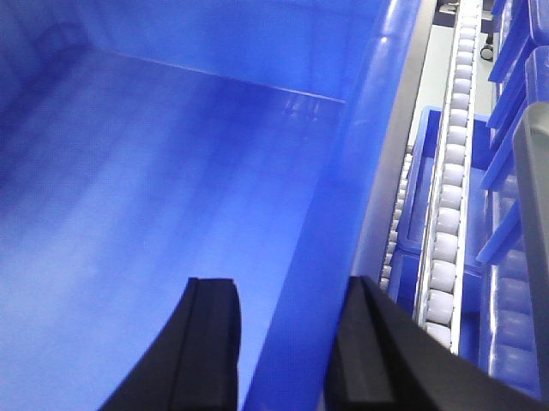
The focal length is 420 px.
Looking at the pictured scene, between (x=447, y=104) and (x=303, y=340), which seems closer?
(x=303, y=340)

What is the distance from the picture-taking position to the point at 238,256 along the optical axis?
275 millimetres

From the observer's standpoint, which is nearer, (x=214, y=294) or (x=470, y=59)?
(x=214, y=294)

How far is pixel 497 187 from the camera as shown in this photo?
0.45 metres

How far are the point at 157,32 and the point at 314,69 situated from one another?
14.2cm

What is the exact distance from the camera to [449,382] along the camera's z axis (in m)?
0.07

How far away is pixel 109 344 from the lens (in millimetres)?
252

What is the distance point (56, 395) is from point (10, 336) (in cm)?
6.5

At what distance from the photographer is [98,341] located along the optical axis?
0.835 feet

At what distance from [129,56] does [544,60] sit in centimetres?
36.8

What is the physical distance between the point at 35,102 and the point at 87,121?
0.196 ft

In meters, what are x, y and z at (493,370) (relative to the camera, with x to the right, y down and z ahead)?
(0.170, 0.139, 0.331)

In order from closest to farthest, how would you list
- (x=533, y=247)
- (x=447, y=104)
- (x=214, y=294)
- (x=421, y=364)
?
(x=421, y=364) → (x=214, y=294) → (x=533, y=247) → (x=447, y=104)

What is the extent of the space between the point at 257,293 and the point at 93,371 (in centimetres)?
10.8

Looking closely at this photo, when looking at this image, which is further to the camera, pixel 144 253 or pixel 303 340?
pixel 144 253

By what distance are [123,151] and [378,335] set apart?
0.29 meters

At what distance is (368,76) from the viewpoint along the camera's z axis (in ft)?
0.62

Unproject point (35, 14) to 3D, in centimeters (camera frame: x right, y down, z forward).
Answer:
(-20.8, -15.6, 37.2)

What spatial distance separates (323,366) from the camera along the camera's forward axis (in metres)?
0.10

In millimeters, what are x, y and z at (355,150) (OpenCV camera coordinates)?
(31, -16, 163)

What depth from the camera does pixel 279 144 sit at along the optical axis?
0.34 m

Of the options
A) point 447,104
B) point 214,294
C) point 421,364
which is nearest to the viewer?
point 421,364

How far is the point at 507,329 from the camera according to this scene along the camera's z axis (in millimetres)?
351
